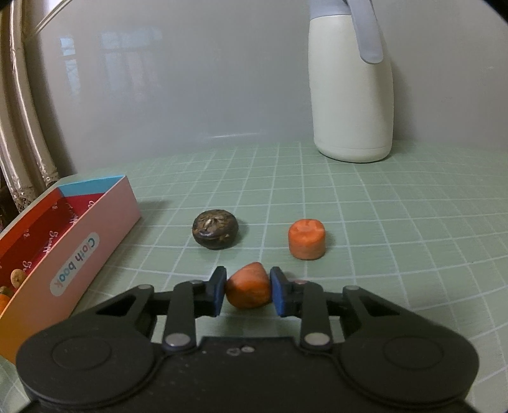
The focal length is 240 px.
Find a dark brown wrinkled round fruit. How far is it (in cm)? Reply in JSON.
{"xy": [215, 229], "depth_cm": 20.2}
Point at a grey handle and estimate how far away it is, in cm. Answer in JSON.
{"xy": [366, 34], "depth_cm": 17.1}
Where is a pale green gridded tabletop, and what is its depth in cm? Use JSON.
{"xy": [381, 222], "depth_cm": 20.1}
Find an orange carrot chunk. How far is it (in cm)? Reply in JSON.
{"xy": [249, 290], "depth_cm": 12.7}
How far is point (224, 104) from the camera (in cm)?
42.2
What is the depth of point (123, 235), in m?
0.245
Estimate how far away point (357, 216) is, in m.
0.215
